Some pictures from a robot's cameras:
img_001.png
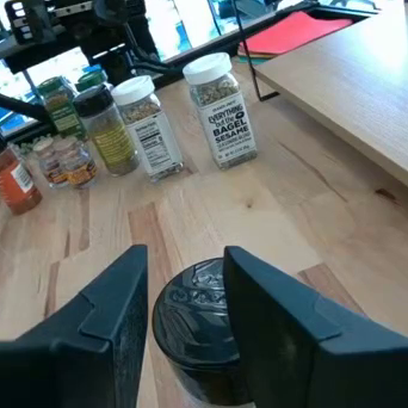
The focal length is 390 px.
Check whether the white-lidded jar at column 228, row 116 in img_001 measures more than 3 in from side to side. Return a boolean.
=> false
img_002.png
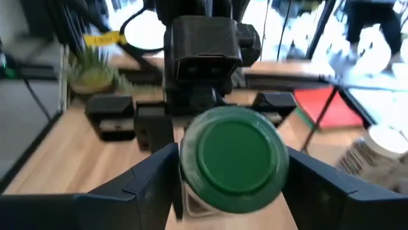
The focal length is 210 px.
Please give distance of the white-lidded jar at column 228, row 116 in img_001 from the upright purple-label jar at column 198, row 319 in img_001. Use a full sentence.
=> The straight-line distance between the white-lidded jar at column 228, row 116 in img_001 and the upright purple-label jar at column 198, row 319 in img_001 is 11.1 in.
